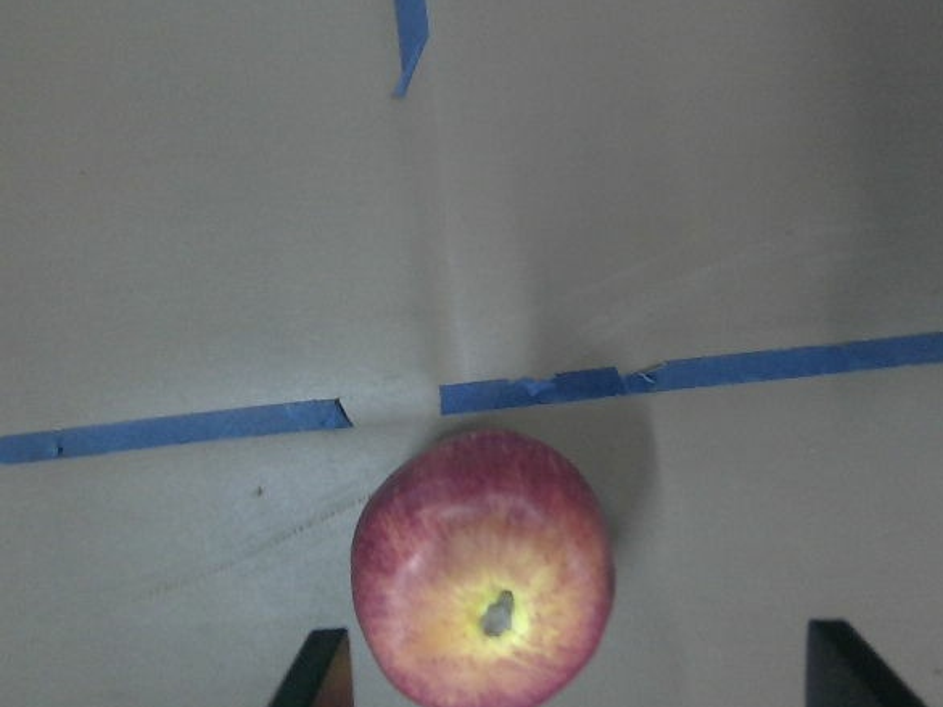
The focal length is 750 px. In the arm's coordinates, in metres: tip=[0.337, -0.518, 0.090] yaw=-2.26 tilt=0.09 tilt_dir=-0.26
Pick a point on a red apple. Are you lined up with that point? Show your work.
Red apple: pixel (485, 572)
Where the gripper would land: (569, 592)
Offset right in the image ≈ -0.022 m
Offset up in the image ≈ 0.006 m
Image right, in the arm's axes = (cos(yaw), sin(yaw)) = (cos(-2.26), sin(-2.26)) = (-0.636, -0.772)
Image up, in the arm's axes = (-sin(yaw), cos(yaw)) = (0.772, -0.636)
Move = offset right · image right + offset up · image up = -0.022 · (-0.636, -0.772) + 0.006 · (0.772, -0.636) = (0.019, 0.013) m
Target = tip + move = (0.337, -0.518) + (0.019, 0.013) = (0.356, -0.505) m
Distance to move = √(0.019² + 0.013²) = 0.023 m
Lined up (within 0.02 m)? 0.023 ≥ 0.02, so no
